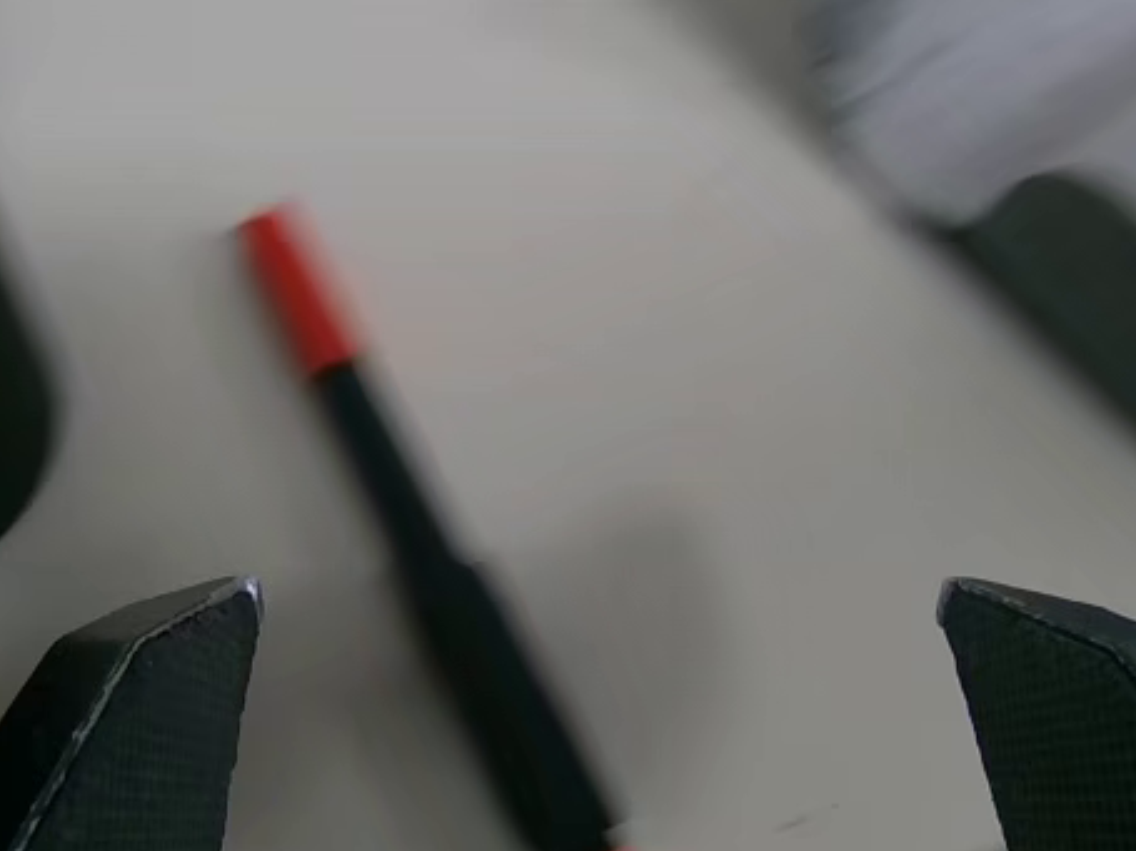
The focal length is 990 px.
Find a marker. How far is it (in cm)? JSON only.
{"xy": [553, 802], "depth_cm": 12.3}
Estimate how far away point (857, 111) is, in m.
0.188
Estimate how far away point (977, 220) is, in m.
0.178
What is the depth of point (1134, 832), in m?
0.069
